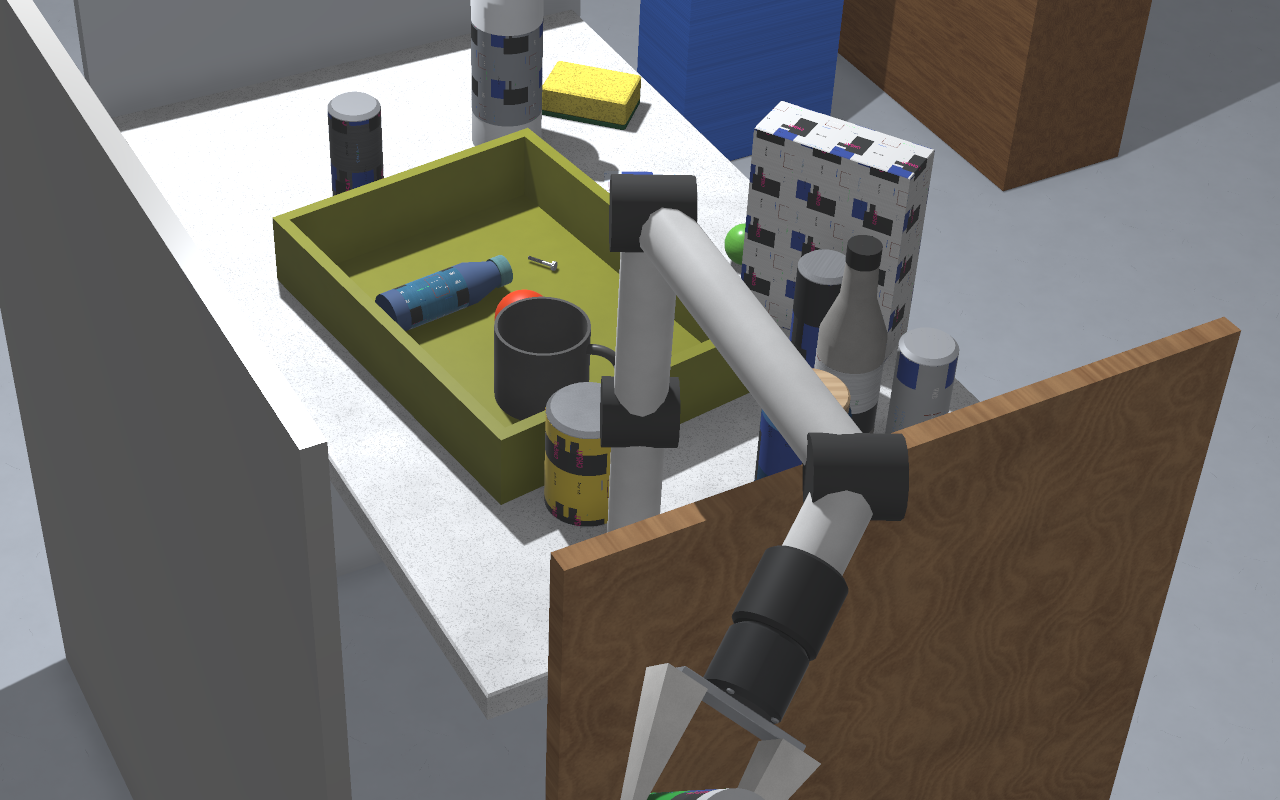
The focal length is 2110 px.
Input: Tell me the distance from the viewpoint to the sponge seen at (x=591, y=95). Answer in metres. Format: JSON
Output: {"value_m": 2.33}
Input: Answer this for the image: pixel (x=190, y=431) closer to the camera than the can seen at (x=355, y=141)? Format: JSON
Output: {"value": true}
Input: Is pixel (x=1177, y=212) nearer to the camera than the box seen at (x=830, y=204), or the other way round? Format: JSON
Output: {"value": "box seen at (x=830, y=204)"}
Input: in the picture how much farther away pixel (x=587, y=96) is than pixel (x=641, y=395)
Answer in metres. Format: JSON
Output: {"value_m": 0.70}
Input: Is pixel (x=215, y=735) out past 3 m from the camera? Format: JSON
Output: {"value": false}
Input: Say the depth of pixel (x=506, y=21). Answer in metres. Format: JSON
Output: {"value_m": 2.18}
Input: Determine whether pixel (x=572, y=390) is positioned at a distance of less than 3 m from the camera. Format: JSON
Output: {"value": true}
